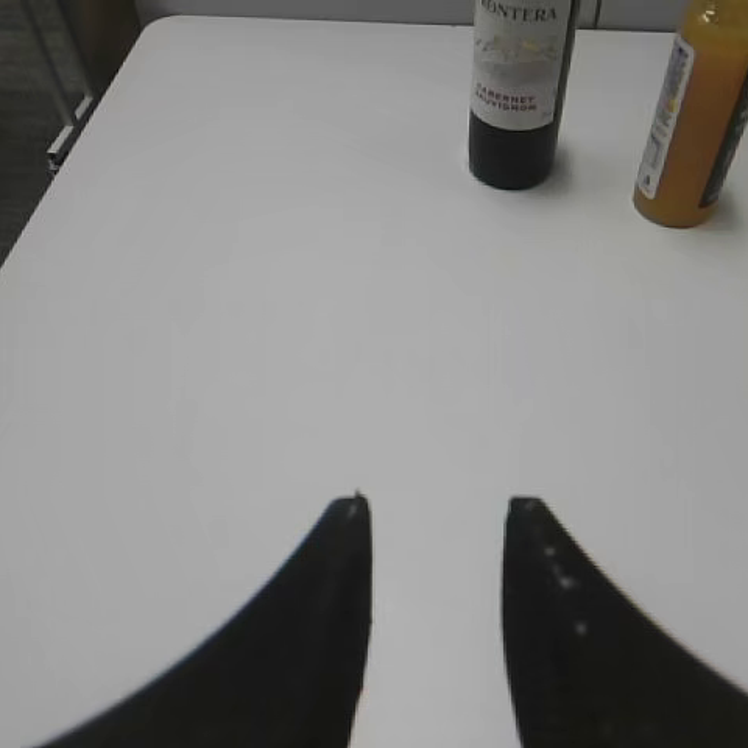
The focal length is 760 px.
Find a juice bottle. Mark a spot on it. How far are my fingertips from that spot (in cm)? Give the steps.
Where the fingertips would meet: at (437, 558), depth ≈ 12.0 cm
Juice bottle: at (728, 38), depth ≈ 38.2 cm
Ahead = object depth − fingertip depth = 38.2 − 12.0 = 26.2 cm
Right of the fingertips ≈ 14.9 cm
Down from the fingertips ≈ -18.8 cm
Total distance = √(ahead² + right² + down²) = √(26.2² + 14.9² + (-18.8)²) = 35.5 cm
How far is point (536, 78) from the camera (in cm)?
43.5
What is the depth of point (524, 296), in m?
0.44
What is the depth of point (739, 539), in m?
0.34
